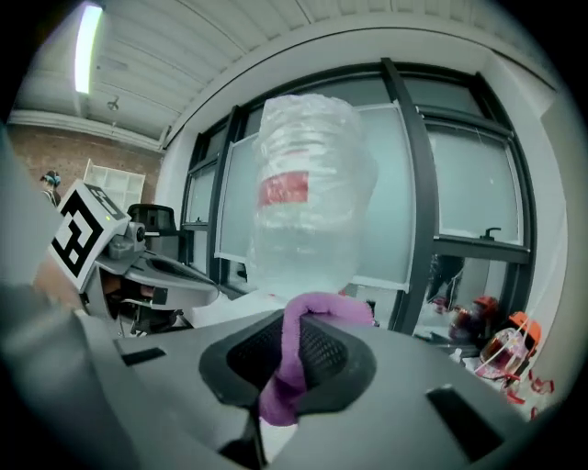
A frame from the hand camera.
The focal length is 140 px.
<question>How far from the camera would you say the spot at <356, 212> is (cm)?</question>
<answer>22.4 centimeters</answer>
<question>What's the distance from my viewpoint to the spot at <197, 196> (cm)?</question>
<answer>161.7 centimeters</answer>
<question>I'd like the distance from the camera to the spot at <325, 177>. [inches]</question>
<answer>8.3 inches</answer>
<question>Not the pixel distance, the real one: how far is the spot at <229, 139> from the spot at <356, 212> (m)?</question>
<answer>1.683 meters</answer>
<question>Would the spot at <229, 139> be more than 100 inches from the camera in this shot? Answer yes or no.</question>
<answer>no</answer>
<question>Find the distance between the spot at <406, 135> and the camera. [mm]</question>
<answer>582 millimeters</answer>
